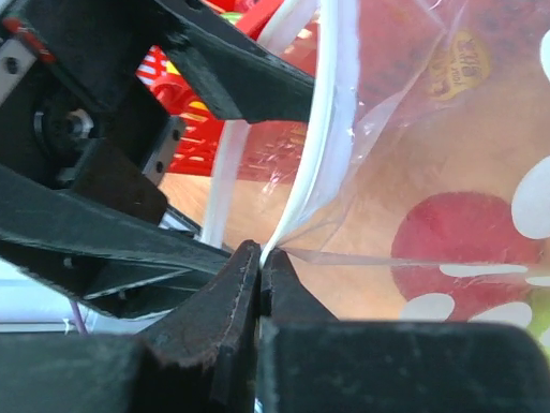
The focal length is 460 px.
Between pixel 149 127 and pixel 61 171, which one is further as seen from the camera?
pixel 149 127

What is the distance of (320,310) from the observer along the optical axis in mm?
91

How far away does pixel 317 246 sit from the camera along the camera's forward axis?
5.65 inches

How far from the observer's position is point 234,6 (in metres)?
0.574

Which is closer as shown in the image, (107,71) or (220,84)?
(107,71)

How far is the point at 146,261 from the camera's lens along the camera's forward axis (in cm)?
15.2

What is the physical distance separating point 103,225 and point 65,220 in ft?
0.037

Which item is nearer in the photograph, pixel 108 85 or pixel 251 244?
pixel 251 244

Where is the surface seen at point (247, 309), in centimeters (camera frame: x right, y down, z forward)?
(-0.6, 2.2, 9.7)

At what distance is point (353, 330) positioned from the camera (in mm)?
34

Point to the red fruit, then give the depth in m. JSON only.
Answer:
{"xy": [464, 237], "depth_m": 0.169}

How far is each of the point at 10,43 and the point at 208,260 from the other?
0.100 meters

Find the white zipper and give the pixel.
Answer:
(316, 146)

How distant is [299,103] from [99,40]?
8.5 centimetres

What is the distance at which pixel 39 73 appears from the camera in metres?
0.167

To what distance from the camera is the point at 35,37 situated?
158 mm

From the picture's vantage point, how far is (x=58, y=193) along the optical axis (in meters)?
0.144

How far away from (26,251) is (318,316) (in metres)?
0.114

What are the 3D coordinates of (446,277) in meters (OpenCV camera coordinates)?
(0.066, 0.027, 0.176)
